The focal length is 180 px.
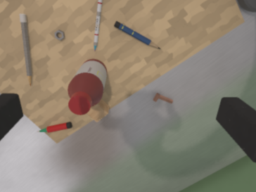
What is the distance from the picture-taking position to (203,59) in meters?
0.358

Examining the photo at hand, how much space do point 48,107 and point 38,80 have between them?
66 millimetres

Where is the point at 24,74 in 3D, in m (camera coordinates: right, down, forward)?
(-0.216, -0.044, 0.356)

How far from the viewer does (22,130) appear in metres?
0.419

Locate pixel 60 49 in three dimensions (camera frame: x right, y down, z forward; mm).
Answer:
(-134, -93, 335)

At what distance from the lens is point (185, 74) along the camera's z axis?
371 mm

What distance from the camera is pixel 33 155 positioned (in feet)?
1.492

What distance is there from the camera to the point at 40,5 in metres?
0.299

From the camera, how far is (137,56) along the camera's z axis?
0.349 metres

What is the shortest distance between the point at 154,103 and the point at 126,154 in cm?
16.3

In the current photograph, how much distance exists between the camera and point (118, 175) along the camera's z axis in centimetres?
49.8

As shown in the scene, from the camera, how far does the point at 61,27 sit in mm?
317

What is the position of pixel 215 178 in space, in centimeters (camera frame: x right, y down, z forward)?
(23.9, 22.7, 51.1)

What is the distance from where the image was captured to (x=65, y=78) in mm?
363
